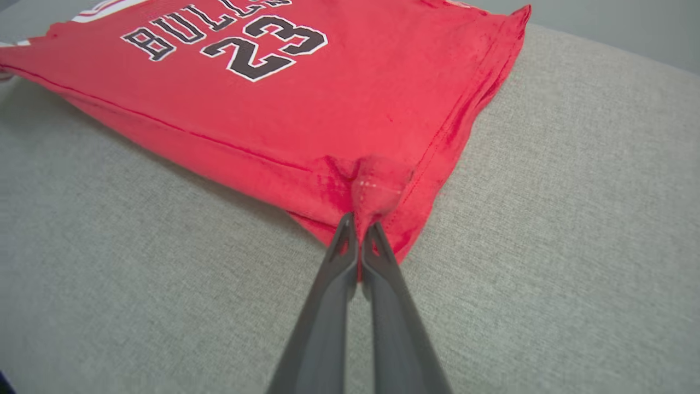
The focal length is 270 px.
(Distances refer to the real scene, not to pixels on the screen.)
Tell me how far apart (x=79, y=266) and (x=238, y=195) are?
0.115m

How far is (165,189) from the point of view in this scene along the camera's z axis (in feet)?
0.600

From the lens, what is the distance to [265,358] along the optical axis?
13.8 centimetres

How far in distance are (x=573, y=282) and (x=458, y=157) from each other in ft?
0.307

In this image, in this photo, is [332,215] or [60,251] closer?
[332,215]

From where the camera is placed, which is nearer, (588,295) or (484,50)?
(588,295)

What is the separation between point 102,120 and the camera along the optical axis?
0.659 ft

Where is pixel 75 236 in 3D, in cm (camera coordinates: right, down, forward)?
(-18.7, 2.8, 17.8)

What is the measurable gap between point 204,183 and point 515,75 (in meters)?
0.254

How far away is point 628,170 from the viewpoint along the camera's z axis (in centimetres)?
17.1

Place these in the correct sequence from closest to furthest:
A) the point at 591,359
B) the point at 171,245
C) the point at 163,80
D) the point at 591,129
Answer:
the point at 591,359
the point at 171,245
the point at 591,129
the point at 163,80

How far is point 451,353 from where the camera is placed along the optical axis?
0.131 meters

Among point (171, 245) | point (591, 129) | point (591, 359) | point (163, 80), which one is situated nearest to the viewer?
point (591, 359)

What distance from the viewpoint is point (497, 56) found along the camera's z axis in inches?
8.20

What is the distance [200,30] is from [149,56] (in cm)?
5.1

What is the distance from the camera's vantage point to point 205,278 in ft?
0.513

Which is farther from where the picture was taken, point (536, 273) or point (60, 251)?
point (60, 251)

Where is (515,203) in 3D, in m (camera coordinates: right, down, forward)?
(0.103, 0.004, 0.162)

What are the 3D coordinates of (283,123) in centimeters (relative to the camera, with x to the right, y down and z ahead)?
(-4.4, -4.9, 18.4)

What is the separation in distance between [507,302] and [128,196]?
0.247 meters

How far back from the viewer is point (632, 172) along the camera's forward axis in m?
0.171

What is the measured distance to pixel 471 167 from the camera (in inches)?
6.86

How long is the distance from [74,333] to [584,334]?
0.290 metres
